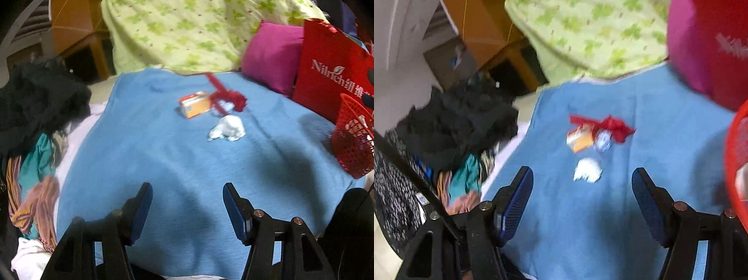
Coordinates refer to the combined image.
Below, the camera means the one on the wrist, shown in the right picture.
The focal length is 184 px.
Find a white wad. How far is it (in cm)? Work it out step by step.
Position in the image: (587, 170)
Edge pixels: (574, 168), (602, 171)
Size in the image = √((602 − 574)² + (171 − 168)²) = 28 px
Real size ≈ 6.4 cm
Distance from the camera = focal length × real size / size in the image = 184 × 6.4 / 28 = 42.1 cm
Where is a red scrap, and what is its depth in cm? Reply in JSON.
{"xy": [613, 127], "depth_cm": 45.0}
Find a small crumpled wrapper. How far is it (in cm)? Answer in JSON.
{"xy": [602, 143], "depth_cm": 45.0}
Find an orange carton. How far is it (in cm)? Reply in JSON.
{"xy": [581, 138], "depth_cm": 50.4}
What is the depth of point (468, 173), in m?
0.680
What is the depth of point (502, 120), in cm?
87.4
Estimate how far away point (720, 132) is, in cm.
30.5
